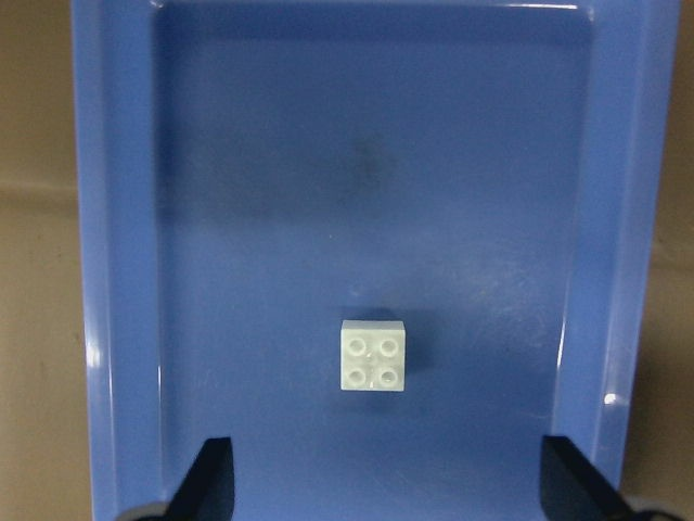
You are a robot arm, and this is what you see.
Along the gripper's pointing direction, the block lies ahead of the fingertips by 9cm.
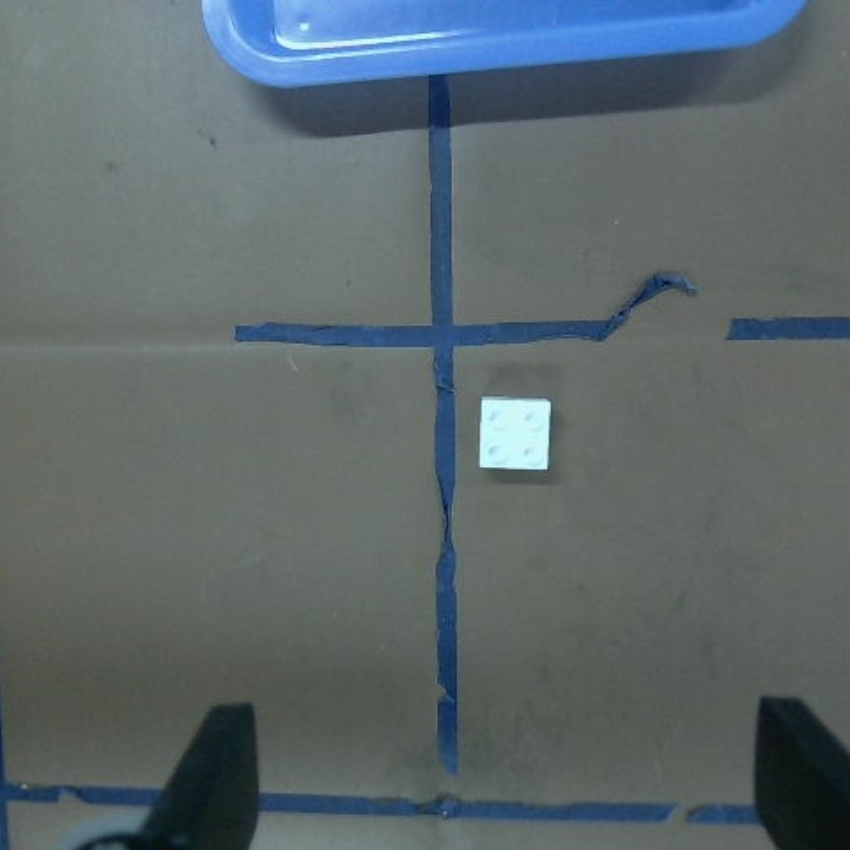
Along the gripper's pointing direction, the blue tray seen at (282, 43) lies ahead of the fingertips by 25cm.
